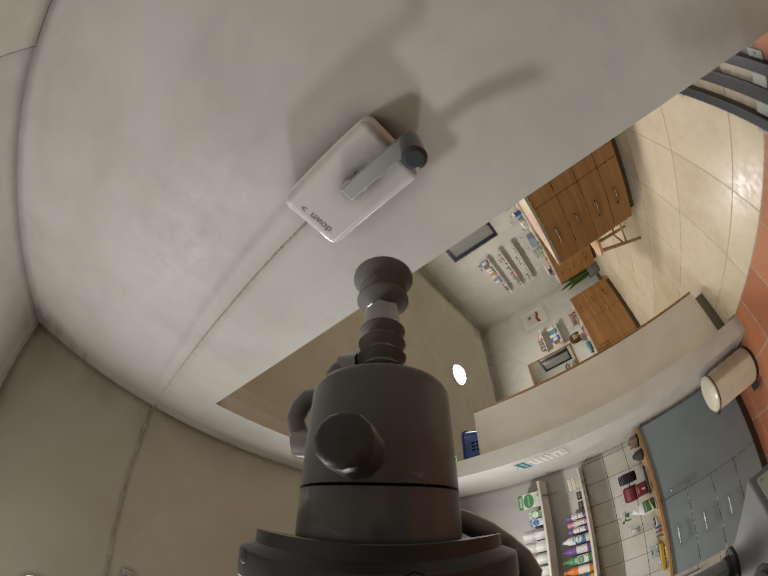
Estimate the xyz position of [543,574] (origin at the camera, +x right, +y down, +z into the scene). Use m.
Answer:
(1.241, 2.230, 1.271)

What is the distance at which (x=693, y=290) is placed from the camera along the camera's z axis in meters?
1.305

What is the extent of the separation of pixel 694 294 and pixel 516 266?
3.524 m

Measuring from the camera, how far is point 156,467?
0.933 metres

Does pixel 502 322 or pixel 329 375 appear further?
pixel 502 322

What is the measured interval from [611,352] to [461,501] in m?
2.062

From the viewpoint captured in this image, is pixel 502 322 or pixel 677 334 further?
pixel 502 322

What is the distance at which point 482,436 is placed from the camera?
6.381ft

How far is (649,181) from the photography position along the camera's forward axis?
1.315 m

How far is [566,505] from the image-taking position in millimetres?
1694

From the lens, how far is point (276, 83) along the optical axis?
1.013 feet

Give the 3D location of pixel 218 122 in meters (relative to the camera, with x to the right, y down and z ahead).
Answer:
(-0.241, -0.241, 0.337)

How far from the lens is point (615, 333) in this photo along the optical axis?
132.45 inches

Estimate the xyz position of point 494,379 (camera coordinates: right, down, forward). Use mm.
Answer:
(2031, 1681, 5002)

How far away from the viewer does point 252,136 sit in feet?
1.172

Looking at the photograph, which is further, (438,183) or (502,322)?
(502,322)

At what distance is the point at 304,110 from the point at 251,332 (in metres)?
0.504

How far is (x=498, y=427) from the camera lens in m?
1.901

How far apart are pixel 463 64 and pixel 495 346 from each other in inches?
227.00

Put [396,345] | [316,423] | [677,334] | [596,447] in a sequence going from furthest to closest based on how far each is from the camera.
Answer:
[596,447] → [677,334] → [396,345] → [316,423]

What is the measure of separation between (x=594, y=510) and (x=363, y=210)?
9.278ft

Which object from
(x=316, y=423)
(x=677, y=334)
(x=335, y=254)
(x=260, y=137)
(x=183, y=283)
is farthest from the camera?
(x=677, y=334)

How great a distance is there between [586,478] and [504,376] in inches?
127.59
